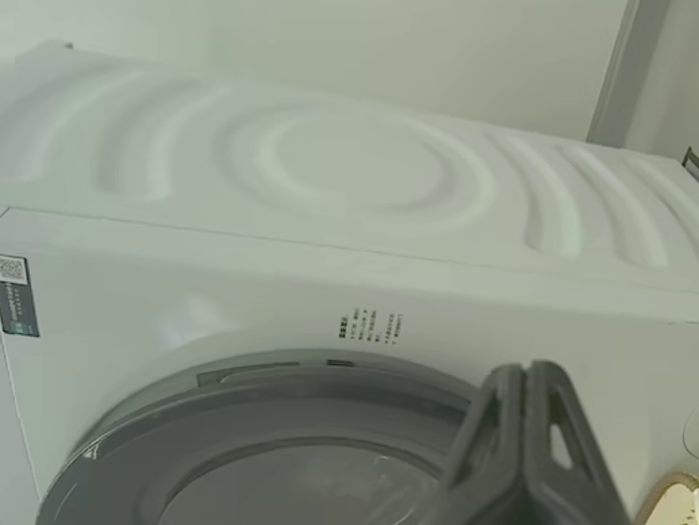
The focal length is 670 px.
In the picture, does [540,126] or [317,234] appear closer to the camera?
[317,234]

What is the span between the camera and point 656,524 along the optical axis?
1.962ft

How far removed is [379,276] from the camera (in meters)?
0.50

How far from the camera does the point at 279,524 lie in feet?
2.20

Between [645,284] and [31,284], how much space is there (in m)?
0.45

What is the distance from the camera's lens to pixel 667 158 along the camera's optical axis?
0.95 m

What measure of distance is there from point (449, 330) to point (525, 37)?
65.4 centimetres

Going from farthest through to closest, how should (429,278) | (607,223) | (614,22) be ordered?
(614,22) → (607,223) → (429,278)

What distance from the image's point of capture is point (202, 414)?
20.52 inches

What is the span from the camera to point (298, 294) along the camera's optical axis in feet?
1.62

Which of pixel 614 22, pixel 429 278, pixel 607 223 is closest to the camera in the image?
pixel 429 278

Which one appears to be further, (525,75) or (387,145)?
(525,75)

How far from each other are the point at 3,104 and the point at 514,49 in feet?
2.17

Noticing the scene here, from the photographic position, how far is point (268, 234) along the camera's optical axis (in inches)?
20.52

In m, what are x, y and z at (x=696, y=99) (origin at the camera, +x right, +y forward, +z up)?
(0.494, 0.889, 0.241)

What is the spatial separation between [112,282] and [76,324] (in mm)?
46

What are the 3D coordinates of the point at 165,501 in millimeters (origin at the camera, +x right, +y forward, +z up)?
(-153, 619, -205)

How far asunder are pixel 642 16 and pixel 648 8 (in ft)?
0.05

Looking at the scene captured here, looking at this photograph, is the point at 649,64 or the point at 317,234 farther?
the point at 649,64

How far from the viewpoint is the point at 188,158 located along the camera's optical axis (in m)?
0.60

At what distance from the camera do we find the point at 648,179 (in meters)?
0.77

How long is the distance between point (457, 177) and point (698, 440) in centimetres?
34.3

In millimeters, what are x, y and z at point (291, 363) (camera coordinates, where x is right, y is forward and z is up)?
(-41, 525, -76)
